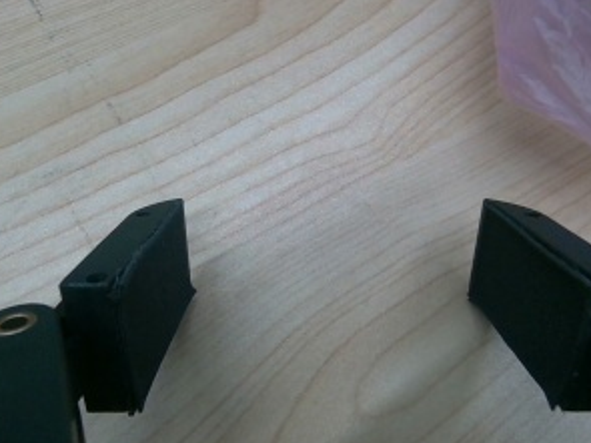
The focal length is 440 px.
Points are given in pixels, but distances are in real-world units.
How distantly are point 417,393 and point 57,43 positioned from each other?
150mm

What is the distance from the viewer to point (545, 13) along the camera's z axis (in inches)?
5.06

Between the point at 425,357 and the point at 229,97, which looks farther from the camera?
the point at 229,97

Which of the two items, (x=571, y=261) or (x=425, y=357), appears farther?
(x=425, y=357)

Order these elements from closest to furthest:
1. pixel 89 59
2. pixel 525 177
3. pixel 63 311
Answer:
pixel 63 311, pixel 525 177, pixel 89 59

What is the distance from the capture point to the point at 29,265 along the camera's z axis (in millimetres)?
106

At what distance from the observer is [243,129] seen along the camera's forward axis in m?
0.13

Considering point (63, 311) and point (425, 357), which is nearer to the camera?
point (63, 311)

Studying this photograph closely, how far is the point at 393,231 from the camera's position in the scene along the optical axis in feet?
0.36

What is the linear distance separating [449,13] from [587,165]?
0.07 m

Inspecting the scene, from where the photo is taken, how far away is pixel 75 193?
116 mm

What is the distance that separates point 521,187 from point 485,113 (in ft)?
0.09

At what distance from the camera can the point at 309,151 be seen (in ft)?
0.40

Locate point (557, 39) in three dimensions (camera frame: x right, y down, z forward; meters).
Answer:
(0.075, -0.052, 0.123)

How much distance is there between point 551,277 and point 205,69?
113mm

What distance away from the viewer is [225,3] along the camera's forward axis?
15.1 cm

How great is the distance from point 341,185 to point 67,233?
0.237ft

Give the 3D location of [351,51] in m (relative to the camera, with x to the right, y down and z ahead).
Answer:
(0.018, -0.055, 0.141)

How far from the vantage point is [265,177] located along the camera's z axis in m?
0.12

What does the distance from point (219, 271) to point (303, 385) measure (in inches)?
1.31

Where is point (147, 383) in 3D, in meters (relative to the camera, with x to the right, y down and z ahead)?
(-0.025, 0.027, 0.072)

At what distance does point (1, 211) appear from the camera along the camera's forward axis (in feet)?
0.37

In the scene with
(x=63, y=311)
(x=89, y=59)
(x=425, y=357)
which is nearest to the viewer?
(x=63, y=311)
